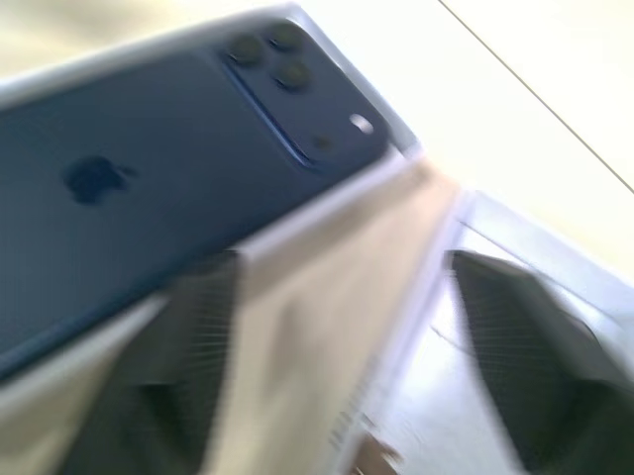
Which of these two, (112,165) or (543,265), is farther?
(543,265)

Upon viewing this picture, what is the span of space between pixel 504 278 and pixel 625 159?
222mm

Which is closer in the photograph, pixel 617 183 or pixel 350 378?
pixel 350 378

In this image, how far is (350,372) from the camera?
14.4 centimetres

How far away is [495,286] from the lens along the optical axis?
0.263ft

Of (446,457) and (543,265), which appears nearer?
(446,457)

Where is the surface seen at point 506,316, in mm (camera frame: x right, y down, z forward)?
(38, 15, 76)

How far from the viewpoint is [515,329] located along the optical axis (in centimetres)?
7.3

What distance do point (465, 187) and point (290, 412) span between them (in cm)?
13.3

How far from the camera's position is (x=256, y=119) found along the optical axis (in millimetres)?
145

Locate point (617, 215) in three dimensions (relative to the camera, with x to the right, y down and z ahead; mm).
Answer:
(167, -12, 211)

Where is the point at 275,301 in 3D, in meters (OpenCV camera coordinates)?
(-0.014, 0.024, 0.149)

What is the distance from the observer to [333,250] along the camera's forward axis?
163mm

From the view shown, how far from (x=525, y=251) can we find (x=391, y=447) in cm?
10.8

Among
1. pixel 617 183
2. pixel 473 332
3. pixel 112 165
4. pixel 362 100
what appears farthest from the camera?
pixel 617 183

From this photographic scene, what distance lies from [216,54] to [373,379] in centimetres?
13.8

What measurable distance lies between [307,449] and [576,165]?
0.688 ft

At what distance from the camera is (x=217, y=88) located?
0.480ft

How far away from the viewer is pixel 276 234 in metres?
0.139

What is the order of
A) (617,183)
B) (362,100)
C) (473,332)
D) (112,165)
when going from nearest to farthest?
(473,332) < (112,165) < (362,100) < (617,183)

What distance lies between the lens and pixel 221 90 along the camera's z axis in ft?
0.480

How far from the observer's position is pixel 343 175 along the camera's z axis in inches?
5.90

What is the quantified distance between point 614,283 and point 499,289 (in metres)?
0.147
